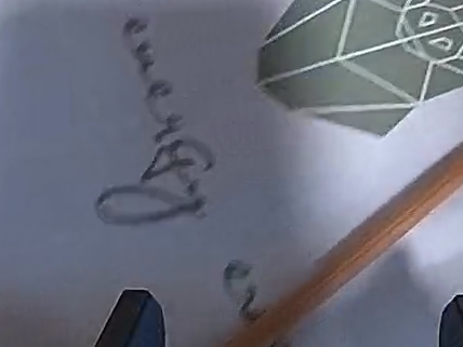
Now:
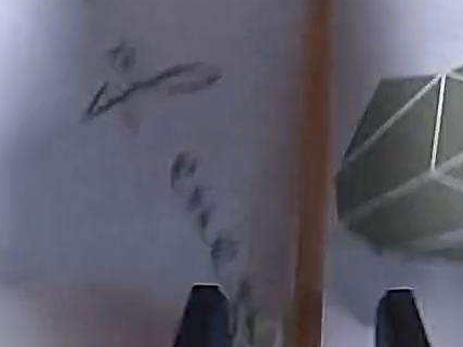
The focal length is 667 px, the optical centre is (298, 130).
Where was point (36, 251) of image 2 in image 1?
out of view
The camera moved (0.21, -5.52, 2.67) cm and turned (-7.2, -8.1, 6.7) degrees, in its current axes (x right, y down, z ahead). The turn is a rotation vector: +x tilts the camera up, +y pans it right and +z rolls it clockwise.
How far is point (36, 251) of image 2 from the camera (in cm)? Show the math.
Same point in image 1: out of view, so can't triangulate
Depth by eye ≈ 14.2 cm
